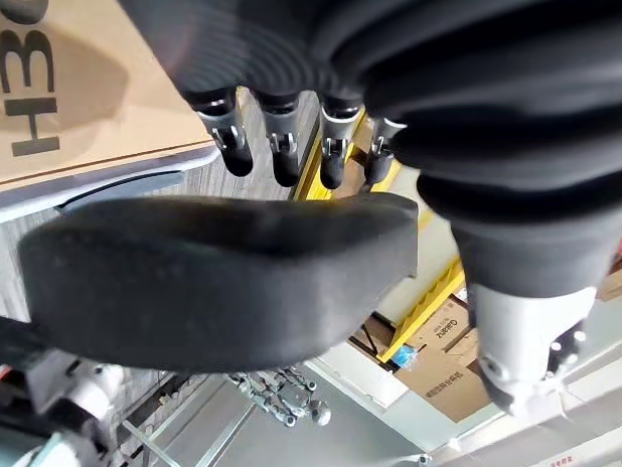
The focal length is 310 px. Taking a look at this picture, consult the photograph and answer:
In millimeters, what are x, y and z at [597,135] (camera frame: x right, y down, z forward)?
(42, -14, 45)

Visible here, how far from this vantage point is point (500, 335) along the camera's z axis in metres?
0.077

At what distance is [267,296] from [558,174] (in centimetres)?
5.4

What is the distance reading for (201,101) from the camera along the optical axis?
0.117m

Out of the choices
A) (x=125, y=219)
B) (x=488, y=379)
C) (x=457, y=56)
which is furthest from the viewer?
(x=488, y=379)

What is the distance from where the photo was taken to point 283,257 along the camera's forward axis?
0.066 meters

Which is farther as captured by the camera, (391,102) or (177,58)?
(177,58)

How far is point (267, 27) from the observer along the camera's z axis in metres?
0.064

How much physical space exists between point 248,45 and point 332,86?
0.065 feet

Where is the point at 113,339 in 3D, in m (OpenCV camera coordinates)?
(-0.043, 0.023, 0.070)

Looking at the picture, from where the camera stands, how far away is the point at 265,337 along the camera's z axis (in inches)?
2.50

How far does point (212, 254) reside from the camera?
0.063m

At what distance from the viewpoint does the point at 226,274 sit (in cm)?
6.3

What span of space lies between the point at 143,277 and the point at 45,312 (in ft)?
0.094

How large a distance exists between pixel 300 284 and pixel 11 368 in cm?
23.4

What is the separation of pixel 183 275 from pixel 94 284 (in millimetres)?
21

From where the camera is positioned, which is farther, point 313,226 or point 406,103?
point 313,226

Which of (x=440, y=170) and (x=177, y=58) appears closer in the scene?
(x=440, y=170)

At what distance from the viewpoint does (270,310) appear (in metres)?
0.063

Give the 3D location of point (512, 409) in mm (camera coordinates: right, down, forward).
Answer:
(62, 54, 93)

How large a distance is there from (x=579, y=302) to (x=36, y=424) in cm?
28.0

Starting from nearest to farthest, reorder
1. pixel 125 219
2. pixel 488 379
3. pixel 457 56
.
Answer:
pixel 457 56
pixel 125 219
pixel 488 379

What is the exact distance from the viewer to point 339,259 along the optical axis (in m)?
0.076
